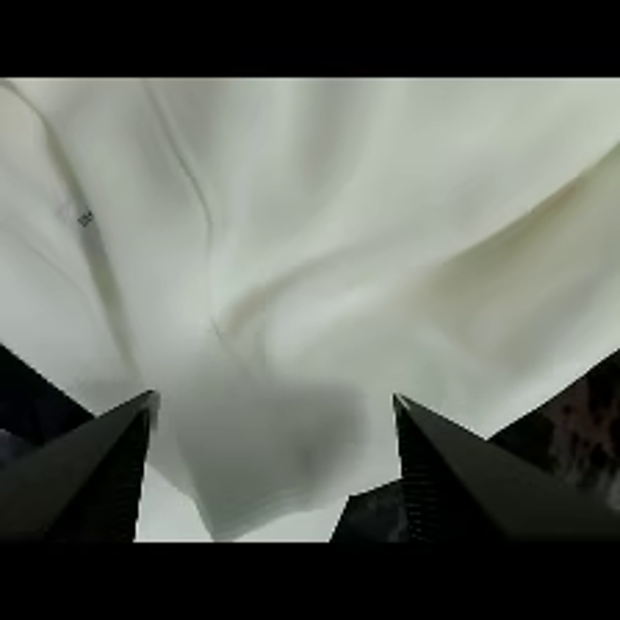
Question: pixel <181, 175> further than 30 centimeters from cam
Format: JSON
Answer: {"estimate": false}

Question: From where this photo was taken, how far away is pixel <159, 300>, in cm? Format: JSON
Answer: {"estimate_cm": 22.7}

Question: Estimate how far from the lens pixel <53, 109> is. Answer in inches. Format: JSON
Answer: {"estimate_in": 7.4}

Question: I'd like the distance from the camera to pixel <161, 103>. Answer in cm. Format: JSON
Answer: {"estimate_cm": 19.4}

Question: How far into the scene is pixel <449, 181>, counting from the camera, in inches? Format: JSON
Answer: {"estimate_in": 9.5}

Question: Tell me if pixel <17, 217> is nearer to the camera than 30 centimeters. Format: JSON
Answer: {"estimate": true}

